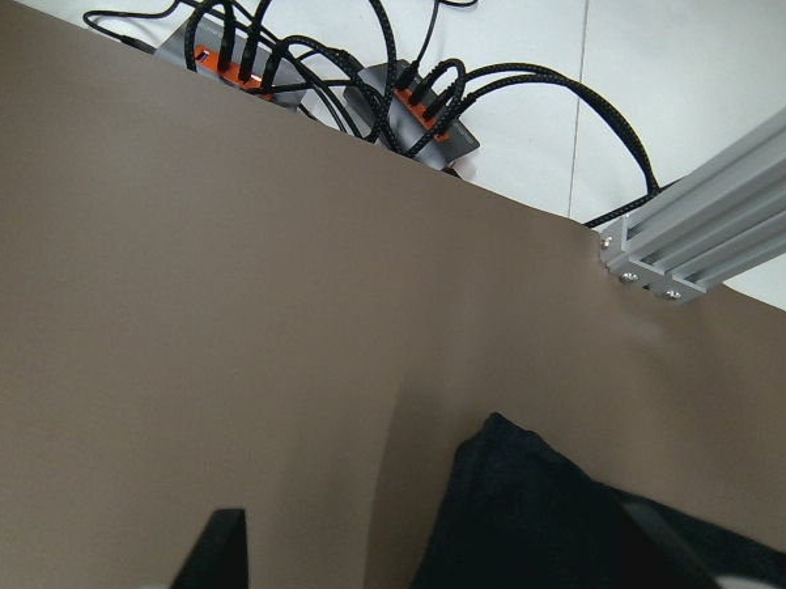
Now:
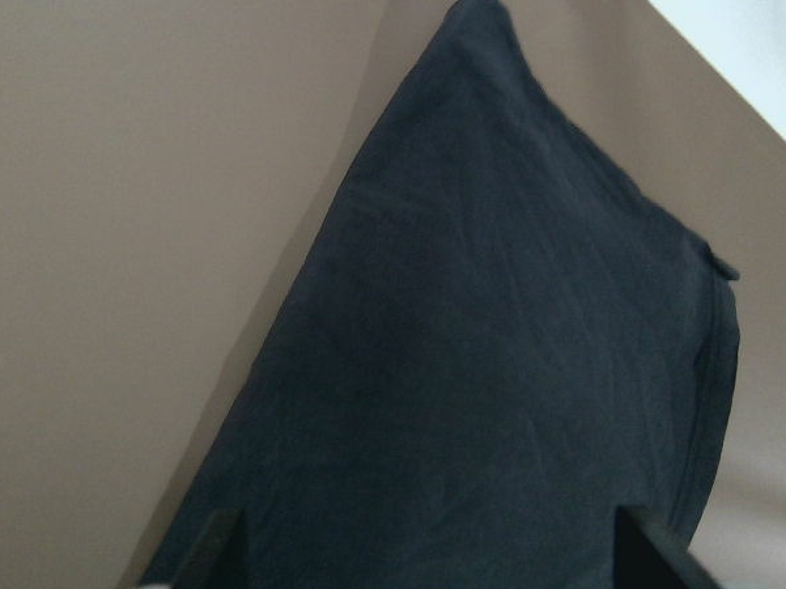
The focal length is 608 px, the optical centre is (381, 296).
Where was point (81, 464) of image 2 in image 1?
out of view
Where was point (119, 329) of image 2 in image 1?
out of view
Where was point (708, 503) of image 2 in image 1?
out of view
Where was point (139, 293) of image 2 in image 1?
out of view
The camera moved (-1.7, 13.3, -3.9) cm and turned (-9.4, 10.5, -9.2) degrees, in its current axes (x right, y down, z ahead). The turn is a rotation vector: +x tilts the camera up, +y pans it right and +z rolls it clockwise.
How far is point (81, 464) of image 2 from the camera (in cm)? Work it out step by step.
In image 1: out of view, so can't triangulate
Estimated depth ≈ 23.6 cm
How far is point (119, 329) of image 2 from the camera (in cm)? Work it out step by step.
In image 1: out of view, so can't triangulate
Estimated depth ≈ 25.6 cm
